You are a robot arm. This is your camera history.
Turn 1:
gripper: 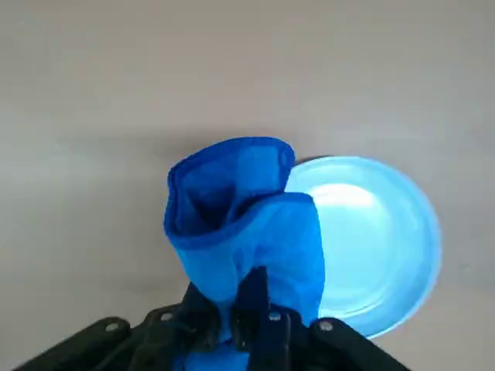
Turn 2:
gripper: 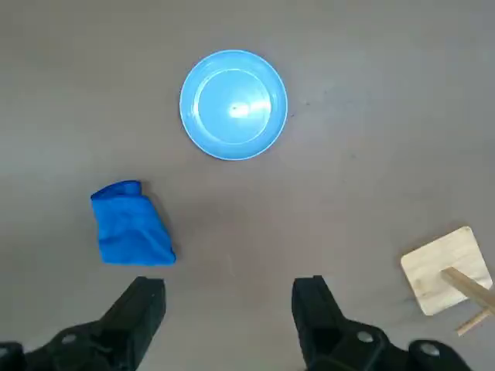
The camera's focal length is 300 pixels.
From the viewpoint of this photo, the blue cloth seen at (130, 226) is 578 mm away.
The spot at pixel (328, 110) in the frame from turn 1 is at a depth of 304 mm.
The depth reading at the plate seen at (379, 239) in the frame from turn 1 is 311 mm.
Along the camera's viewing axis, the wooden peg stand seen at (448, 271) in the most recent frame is 622 mm out.
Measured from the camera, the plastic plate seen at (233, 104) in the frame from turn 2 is 563 mm away.
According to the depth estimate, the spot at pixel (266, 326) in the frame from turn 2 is 663 mm from the camera.
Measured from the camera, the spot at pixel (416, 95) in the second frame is 570 mm away.
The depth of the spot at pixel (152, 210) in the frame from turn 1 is 330 mm.
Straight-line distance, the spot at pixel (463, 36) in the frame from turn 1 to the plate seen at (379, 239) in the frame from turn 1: 213 mm.
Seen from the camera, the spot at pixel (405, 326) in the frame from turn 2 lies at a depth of 667 mm.
